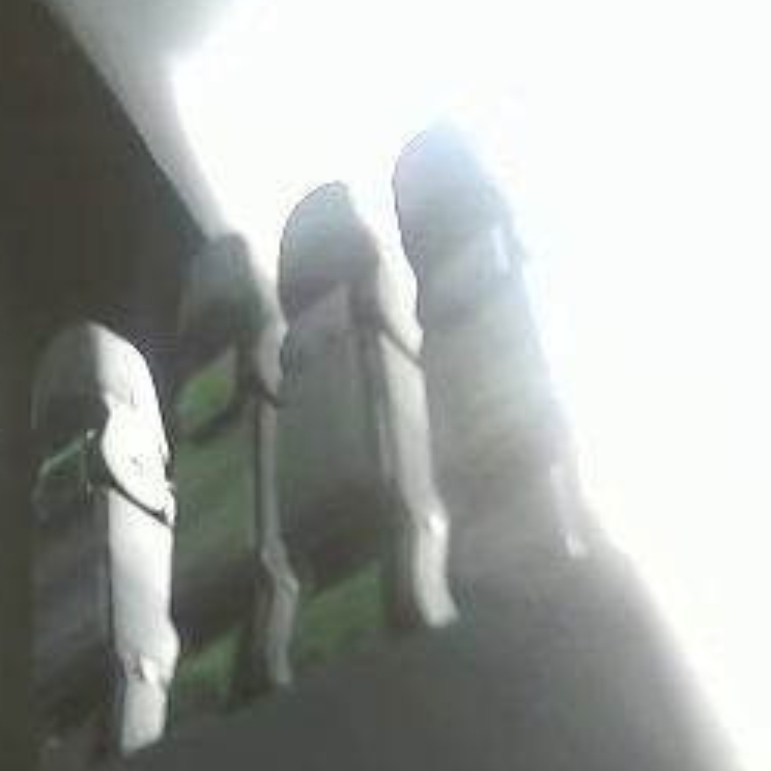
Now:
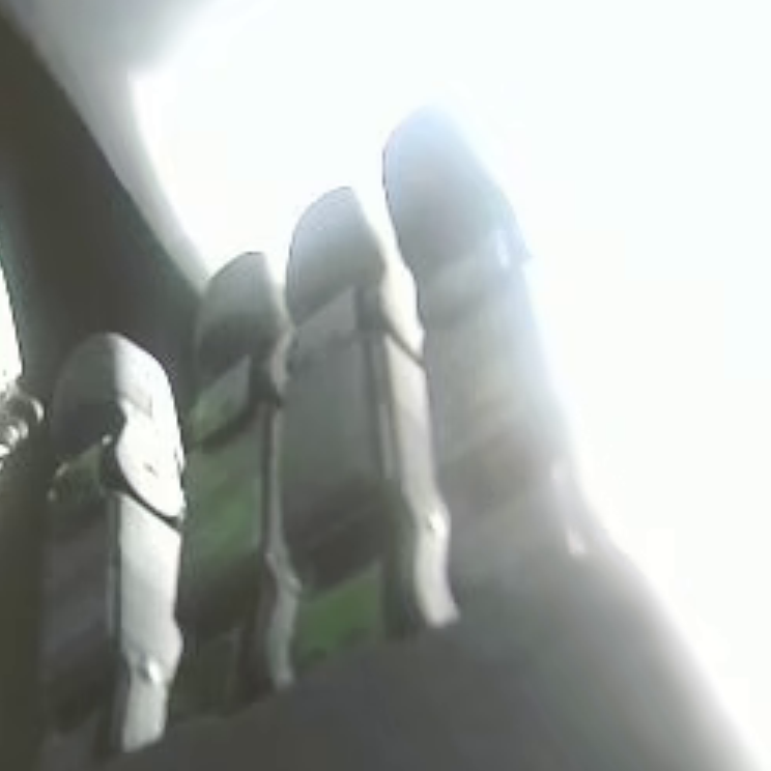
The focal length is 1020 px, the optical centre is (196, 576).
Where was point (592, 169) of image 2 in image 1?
[652, 142]
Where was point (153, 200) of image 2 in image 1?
[192, 186]
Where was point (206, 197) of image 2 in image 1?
[239, 184]
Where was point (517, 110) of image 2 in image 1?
[572, 81]
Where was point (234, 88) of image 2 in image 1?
[273, 67]
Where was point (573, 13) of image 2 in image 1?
out of view
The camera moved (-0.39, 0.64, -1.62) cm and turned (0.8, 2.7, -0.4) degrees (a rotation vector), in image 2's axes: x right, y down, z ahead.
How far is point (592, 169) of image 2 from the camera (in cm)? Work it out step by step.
Match in image 1: (652, 142)
Lens distortion: small
Corrected for the turn = (652, 142) rotated by (-0.8, -2.7, 0.4) degrees = (596, 170)
Parallax in x = 596 - 592 = 4 px, too small to triangulate
Estimated depth: about 52.4 cm
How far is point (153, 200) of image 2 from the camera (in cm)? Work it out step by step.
Match in image 1: (192, 186)
Lens distortion: small
Corrected for the turn = (192, 186) rotated by (-0.8, -2.7, 0.4) degrees = (147, 202)
Parallax in x = 147 - 153 = -6 px, too small to triangulate
Estimated depth: about 67.4 cm
